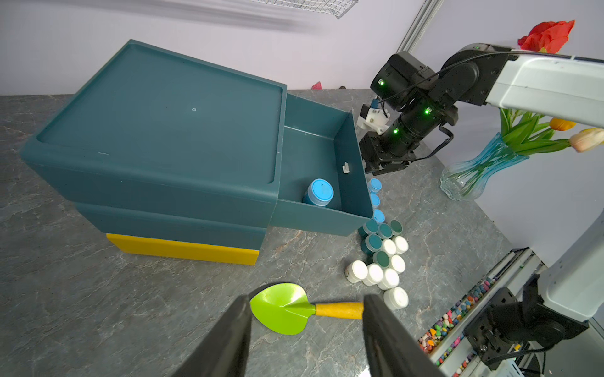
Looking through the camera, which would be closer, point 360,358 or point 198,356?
point 198,356

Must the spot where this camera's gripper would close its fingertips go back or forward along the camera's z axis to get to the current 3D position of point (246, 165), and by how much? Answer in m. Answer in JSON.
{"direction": "forward", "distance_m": 0.127}

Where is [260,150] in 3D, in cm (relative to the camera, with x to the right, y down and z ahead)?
(-4.9, -3.7, 23.8)

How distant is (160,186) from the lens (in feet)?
0.63

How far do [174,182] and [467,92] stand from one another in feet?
1.15

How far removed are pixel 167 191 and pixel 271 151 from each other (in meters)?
0.11

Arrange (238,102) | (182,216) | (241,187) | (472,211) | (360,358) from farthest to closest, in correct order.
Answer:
(472,211)
(360,358)
(238,102)
(182,216)
(241,187)

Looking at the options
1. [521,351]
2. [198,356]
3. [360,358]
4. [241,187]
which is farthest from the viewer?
[521,351]

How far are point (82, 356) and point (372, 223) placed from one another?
0.49m

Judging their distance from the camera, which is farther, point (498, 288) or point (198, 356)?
point (498, 288)

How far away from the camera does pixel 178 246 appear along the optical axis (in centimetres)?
30.2

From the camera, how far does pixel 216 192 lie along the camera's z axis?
0.661 ft

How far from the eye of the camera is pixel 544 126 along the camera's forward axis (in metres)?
0.48

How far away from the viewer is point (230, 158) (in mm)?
220

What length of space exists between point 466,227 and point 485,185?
0.421ft

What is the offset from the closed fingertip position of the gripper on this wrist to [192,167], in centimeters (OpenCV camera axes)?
(-10.6, -6.6, 10.6)

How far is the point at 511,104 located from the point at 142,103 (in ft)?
1.37

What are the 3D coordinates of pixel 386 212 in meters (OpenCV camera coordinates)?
(0.209, 0.063, 0.542)

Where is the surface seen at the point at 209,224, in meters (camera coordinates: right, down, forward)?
(-0.112, 0.043, 0.251)

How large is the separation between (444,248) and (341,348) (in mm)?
365

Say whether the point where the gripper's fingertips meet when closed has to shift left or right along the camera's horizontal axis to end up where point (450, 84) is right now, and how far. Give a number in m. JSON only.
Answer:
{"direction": "right", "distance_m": 0.188}

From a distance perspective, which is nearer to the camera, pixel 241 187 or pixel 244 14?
pixel 241 187

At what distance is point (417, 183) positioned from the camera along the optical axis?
0.64 metres

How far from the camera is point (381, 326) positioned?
7.5cm

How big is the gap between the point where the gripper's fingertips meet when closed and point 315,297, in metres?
0.32

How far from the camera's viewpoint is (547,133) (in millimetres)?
483

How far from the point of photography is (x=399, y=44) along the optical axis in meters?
0.81
